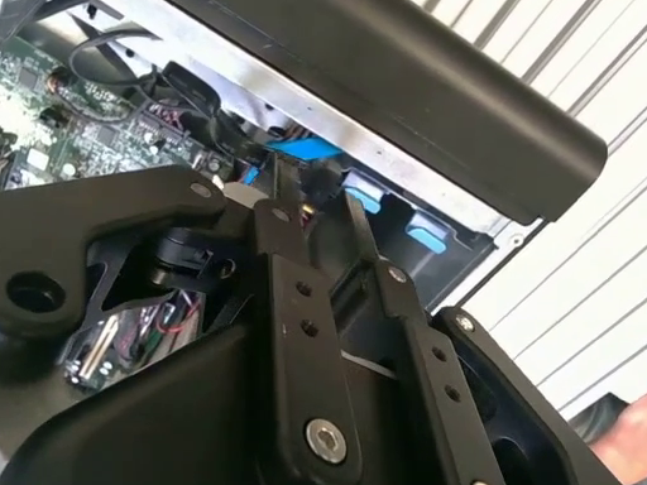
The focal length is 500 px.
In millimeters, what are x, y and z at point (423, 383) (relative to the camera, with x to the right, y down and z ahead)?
(17, 24, 88)

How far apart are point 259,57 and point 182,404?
117 millimetres

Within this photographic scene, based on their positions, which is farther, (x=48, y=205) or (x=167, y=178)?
(x=167, y=178)

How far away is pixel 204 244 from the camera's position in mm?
106

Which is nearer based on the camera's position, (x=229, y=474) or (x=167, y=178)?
(x=229, y=474)

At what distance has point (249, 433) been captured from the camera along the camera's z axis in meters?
0.072

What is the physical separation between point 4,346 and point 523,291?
387 millimetres

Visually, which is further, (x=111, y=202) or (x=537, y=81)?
(x=537, y=81)

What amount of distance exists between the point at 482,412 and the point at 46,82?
32.5cm

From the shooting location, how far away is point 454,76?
15.9cm

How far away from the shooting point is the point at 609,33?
0.970ft

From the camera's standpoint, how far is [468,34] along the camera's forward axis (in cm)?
30.0

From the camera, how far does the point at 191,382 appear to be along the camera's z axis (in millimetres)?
74

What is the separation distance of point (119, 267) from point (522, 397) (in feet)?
0.276

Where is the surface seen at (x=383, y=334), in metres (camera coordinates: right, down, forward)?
(0.012, 0.019, 0.108)

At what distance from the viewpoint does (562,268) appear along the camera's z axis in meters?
0.384

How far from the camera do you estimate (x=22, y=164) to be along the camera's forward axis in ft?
1.117

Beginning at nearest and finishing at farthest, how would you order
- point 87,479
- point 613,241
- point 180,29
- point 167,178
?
1. point 87,479
2. point 167,178
3. point 180,29
4. point 613,241

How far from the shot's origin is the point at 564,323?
0.413 metres

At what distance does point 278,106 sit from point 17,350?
4.62 inches

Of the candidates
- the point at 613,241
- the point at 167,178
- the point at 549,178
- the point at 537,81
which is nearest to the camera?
the point at 167,178

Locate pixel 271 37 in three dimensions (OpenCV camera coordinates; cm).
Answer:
(-1.6, -6.3, 15.0)

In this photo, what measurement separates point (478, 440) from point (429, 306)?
136 mm
